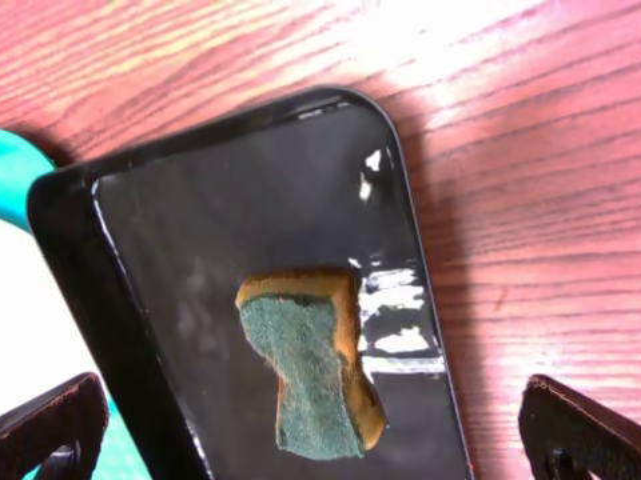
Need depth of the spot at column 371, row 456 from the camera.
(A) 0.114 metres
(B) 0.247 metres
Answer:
B
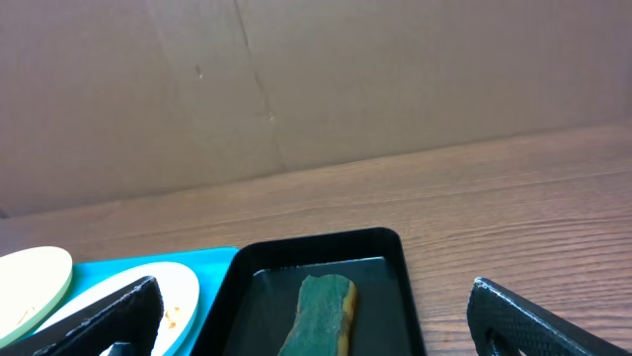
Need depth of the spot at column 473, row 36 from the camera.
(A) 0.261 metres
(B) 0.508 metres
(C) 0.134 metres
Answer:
B
